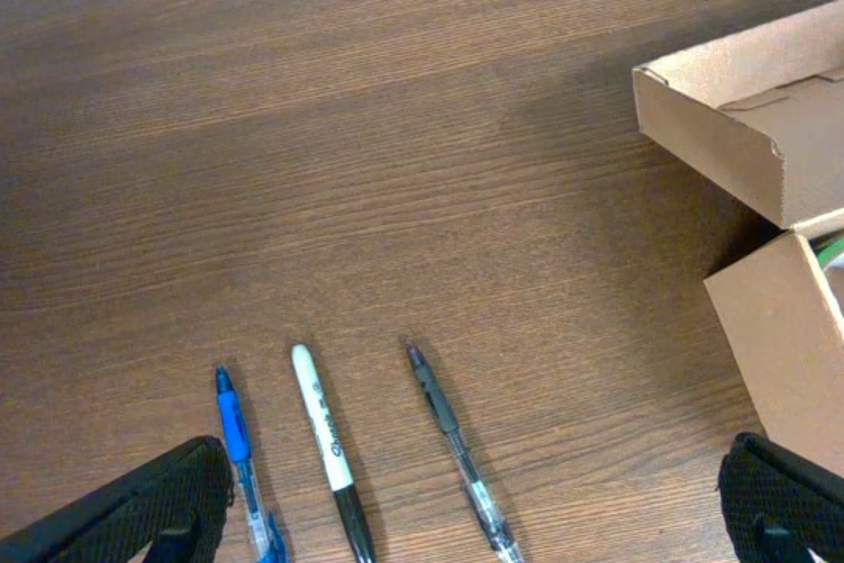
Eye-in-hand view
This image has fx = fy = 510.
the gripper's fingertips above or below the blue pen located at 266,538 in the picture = above
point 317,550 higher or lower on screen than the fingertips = lower
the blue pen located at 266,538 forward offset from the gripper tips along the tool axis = 12.0 cm
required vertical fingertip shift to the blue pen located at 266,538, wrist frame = down: 18.3 cm
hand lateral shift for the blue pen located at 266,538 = left: 12.3 cm
